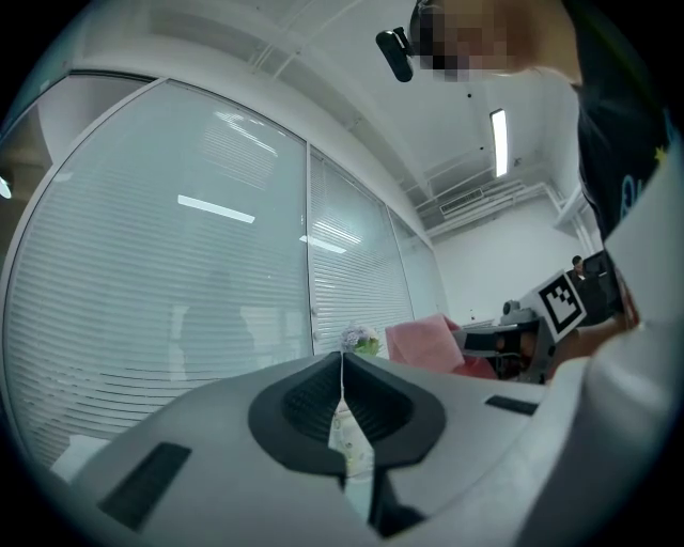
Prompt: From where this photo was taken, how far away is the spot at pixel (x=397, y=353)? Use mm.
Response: That's 173 mm.

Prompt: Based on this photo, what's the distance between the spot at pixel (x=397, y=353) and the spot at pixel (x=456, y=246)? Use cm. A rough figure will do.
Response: ~391 cm

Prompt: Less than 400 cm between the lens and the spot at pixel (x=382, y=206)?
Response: Yes.

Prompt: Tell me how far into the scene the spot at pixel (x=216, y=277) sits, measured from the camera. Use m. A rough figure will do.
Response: Depth: 0.42 m.

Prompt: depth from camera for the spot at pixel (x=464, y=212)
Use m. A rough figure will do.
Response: It's 2.70 m away.

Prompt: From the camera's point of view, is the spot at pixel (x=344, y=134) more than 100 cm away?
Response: Yes.

